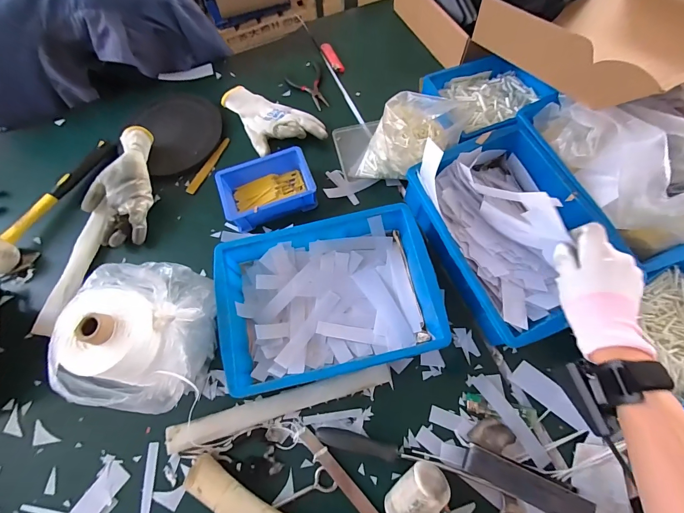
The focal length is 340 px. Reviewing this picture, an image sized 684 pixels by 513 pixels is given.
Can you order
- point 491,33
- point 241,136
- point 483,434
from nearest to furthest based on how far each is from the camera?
point 483,434, point 491,33, point 241,136

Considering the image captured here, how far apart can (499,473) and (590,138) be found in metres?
0.444

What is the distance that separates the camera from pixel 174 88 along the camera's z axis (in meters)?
0.698

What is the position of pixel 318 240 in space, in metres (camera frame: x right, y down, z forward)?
(-0.036, -0.024, 0.500)

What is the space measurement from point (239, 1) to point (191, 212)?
1.564m

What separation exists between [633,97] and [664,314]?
273mm

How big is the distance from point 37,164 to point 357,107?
653 millimetres

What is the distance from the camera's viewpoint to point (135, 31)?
62.1 centimetres

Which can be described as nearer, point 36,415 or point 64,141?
point 36,415

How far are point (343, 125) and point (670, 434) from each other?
58.4cm

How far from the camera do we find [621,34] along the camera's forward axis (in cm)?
55.9

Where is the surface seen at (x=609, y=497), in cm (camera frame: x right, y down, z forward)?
(31.3, 28.2, 39.2)

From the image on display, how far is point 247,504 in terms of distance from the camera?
0.388 metres

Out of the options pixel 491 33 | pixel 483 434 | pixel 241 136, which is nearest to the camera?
pixel 483 434

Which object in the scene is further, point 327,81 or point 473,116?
point 327,81

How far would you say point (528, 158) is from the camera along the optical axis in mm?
500

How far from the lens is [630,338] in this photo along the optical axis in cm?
30.7

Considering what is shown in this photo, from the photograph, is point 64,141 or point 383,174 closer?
point 383,174

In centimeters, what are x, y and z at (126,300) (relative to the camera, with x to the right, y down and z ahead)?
(-23.3, 4.7, 36.2)

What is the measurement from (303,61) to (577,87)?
0.495 metres

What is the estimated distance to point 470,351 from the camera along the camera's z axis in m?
0.471

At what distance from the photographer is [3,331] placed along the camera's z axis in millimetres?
497

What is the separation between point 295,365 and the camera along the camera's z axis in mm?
420
